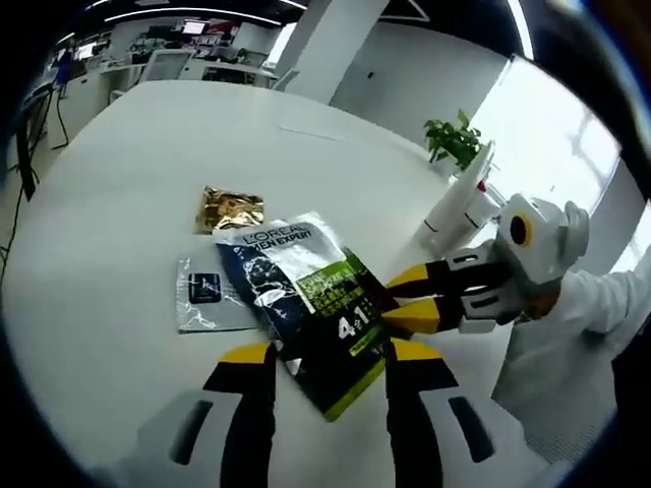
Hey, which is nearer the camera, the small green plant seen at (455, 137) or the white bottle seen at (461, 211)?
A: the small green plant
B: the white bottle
B
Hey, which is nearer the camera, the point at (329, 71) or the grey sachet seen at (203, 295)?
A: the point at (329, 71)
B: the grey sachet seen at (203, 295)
B
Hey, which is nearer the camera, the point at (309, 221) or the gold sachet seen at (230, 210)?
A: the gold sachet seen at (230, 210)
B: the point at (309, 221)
A
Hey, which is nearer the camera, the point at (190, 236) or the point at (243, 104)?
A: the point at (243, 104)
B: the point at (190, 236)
B
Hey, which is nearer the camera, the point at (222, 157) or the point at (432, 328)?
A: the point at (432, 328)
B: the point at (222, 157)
A
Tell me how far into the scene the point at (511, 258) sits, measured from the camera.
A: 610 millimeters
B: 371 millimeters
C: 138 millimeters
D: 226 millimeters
C
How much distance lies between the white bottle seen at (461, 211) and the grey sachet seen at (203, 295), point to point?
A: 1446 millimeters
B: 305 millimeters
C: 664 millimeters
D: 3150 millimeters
B
